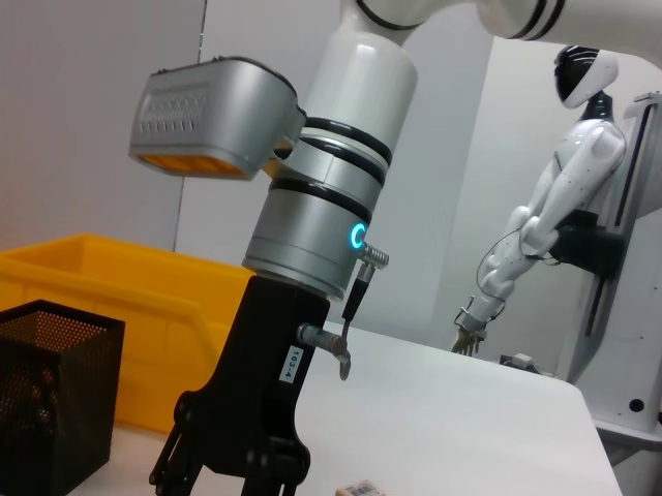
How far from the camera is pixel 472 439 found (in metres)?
0.607

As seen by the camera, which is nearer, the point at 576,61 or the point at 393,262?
the point at 393,262

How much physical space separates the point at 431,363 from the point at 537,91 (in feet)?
6.339

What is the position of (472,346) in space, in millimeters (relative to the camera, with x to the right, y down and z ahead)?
(493, 321, 2108)

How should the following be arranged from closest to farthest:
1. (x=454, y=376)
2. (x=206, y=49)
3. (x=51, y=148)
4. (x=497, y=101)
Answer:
(x=51, y=148) < (x=454, y=376) < (x=206, y=49) < (x=497, y=101)

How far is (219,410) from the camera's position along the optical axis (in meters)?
0.317

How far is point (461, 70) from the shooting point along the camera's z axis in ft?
2.786

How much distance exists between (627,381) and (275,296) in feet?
6.335

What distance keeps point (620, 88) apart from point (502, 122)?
445 mm

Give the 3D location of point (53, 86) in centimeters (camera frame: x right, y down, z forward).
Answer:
(-26.4, -16.1, 62.0)

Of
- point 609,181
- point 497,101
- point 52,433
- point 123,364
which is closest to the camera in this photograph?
point 52,433

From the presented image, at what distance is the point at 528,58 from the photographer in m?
2.426

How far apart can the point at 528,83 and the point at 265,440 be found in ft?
7.860

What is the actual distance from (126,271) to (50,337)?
172 mm

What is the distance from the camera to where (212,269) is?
610 mm

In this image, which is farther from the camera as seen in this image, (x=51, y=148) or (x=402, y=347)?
(x=402, y=347)

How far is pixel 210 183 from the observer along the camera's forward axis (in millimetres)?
926

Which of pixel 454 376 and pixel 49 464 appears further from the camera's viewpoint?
pixel 454 376

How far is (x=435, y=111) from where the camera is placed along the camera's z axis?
86.2cm

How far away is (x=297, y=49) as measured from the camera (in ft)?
2.880

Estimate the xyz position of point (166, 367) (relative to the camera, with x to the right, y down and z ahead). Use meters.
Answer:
(-0.125, 0.092, 0.499)

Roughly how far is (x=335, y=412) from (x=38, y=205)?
36.0 centimetres

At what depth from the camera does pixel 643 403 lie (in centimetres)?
195.0
